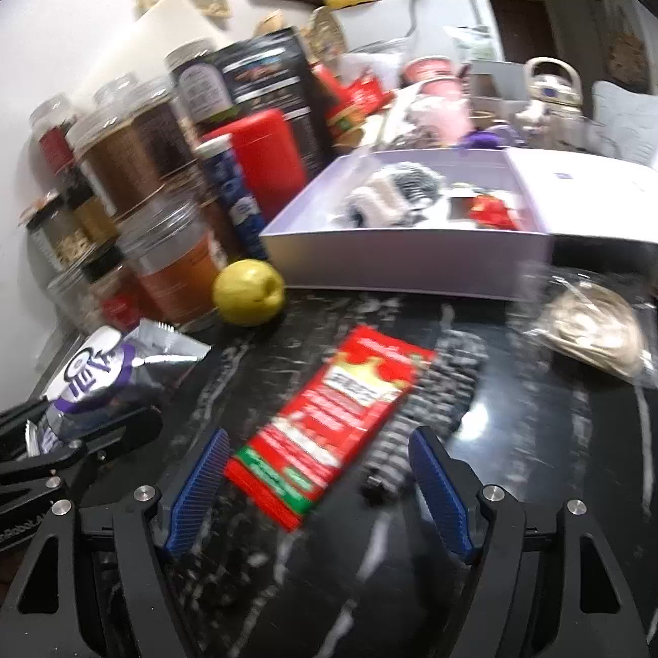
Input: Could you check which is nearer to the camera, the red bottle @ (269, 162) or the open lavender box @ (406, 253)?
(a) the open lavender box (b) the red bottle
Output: (a)
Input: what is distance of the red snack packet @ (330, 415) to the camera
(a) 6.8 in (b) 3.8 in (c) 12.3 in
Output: (a)
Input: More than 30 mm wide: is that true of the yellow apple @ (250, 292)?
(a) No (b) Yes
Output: (b)
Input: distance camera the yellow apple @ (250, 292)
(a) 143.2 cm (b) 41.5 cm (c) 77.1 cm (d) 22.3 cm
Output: (d)
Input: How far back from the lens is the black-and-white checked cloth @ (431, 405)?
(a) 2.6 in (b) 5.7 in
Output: (b)
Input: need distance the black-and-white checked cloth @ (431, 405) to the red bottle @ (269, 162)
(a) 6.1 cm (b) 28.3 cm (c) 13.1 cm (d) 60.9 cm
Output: (b)
